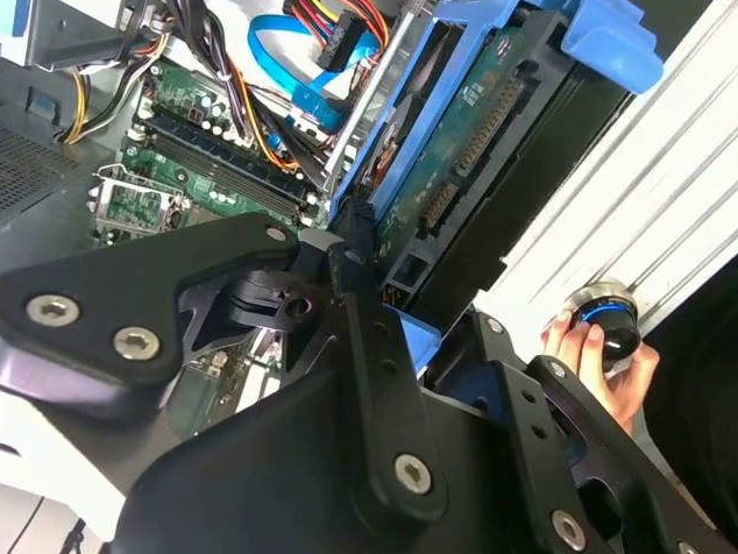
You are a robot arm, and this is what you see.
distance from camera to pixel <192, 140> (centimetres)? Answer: That's 35.0 cm.
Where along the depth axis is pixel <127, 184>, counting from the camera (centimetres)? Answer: Roughly 37.3 cm from the viewpoint.
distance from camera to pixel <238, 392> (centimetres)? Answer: Close to 46.2 cm.
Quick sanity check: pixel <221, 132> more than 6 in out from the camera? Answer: Yes
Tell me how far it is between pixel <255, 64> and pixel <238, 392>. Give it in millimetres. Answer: Straight line: 304 mm.
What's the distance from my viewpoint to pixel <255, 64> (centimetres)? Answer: About 36.1 cm from the camera.
